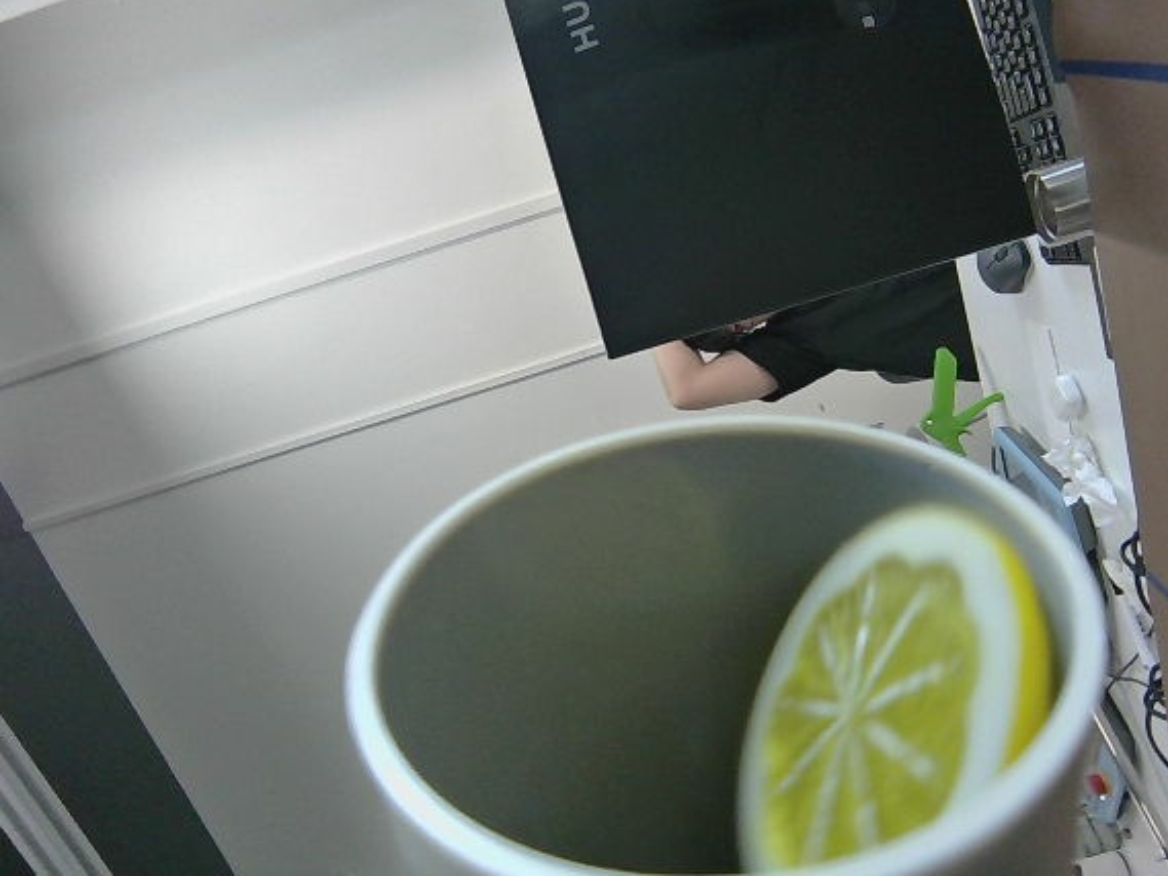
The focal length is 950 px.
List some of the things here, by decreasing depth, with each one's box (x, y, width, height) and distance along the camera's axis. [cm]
- green spray trigger: [920, 347, 84, 108], 136.9 cm
- black computer mouse: [977, 240, 56, 53], 110.0 cm
- white crumpled tissue: [1043, 435, 78, 92], 109.2 cm
- silver metal cylinder: [1024, 158, 70, 86], 66.5 cm
- lemon slice: [739, 505, 314, 365], 11.3 cm

